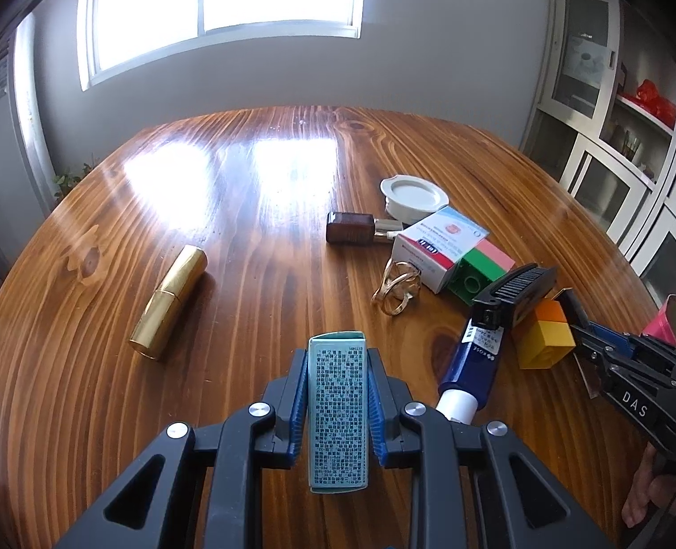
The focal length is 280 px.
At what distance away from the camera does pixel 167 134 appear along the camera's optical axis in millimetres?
455

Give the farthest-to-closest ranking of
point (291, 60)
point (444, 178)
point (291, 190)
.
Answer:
point (291, 60), point (444, 178), point (291, 190)

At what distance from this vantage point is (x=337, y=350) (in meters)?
0.104

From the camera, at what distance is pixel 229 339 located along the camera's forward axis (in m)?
0.152

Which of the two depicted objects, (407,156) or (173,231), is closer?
(173,231)

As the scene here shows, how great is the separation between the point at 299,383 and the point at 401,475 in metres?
0.075

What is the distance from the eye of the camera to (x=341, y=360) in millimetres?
102

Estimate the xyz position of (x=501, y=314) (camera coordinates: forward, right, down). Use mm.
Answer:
(122, 84, 20)

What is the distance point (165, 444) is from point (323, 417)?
5.7 centimetres

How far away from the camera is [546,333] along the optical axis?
0.130 m

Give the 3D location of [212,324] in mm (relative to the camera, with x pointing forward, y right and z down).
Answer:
(158, -79, 31)

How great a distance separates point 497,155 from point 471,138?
88 mm

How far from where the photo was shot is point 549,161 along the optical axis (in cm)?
117.4

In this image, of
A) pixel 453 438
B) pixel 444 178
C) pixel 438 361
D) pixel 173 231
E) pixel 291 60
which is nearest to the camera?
pixel 453 438

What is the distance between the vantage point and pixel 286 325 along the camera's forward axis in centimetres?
16.3

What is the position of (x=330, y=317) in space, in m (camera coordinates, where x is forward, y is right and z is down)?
(0.169, -0.005, 0.027)

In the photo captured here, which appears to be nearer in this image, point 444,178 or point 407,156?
point 444,178

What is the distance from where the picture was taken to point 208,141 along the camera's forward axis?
0.393 meters

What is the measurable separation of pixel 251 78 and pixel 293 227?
3.528ft

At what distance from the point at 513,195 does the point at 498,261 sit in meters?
0.239

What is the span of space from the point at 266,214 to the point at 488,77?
1.365 metres

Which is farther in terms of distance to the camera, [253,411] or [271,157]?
[271,157]

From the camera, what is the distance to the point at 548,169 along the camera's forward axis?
1154mm
